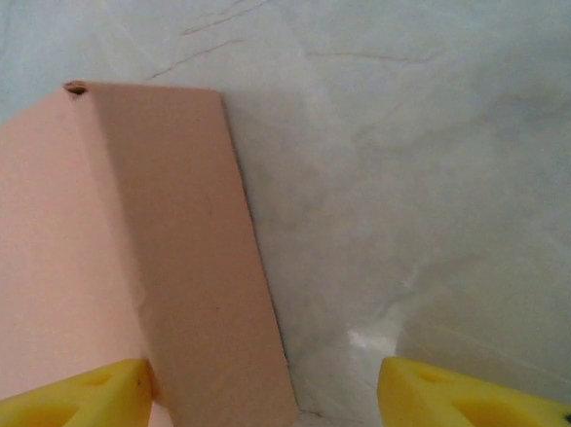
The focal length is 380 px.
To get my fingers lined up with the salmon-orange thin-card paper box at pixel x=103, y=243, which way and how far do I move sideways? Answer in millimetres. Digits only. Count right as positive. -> -35
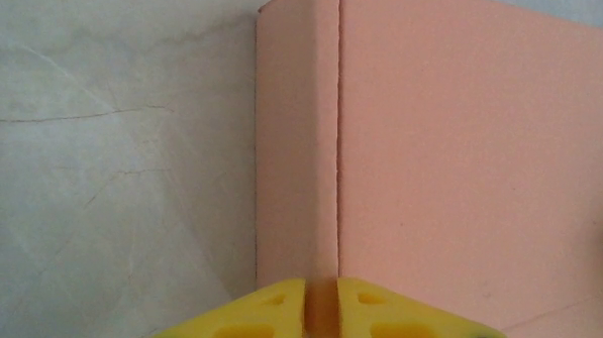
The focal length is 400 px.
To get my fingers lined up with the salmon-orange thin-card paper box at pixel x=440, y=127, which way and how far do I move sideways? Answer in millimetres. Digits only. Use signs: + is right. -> +33
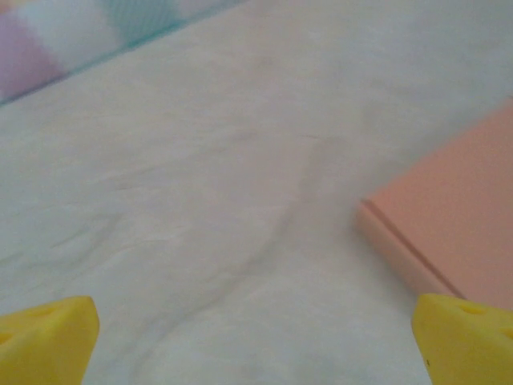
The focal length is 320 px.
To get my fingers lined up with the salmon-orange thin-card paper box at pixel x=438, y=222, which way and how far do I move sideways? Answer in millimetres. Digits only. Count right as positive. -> +117
